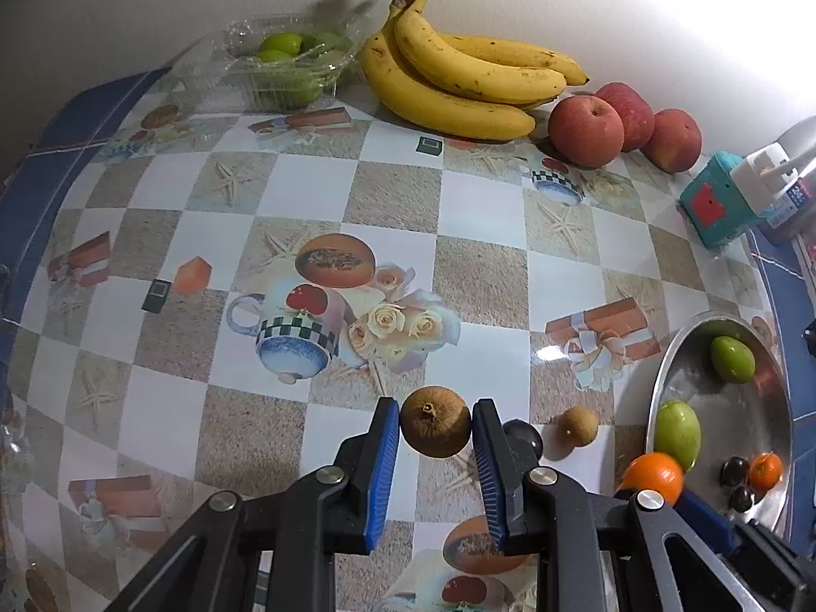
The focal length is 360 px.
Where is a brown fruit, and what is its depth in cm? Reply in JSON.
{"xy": [435, 420], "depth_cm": 11.6}
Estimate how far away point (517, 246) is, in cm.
25.0
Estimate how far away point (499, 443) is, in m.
0.094
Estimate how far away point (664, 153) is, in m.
0.314
